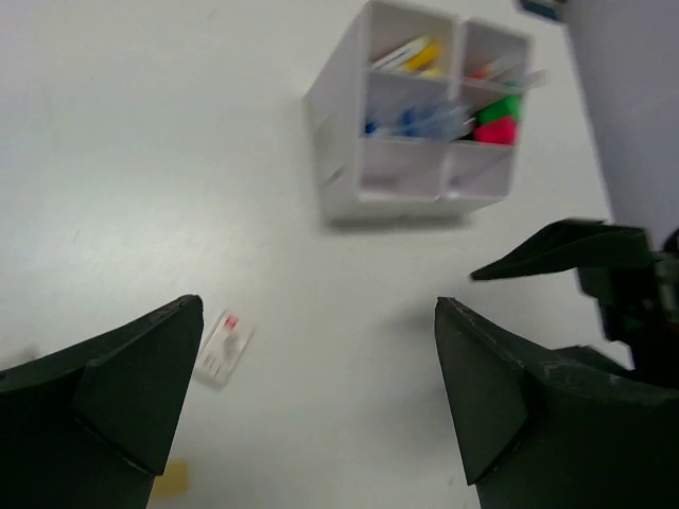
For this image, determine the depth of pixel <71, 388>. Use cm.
7.6 centimetres from the camera.
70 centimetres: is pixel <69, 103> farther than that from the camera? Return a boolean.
false
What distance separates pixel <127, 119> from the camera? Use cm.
I'd estimate 35.4 centimetres.
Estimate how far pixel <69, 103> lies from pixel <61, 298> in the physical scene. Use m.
Looks like 0.159 metres.
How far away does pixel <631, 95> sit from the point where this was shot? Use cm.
Maybe 65.0 centimetres.
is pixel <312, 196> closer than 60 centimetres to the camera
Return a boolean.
true
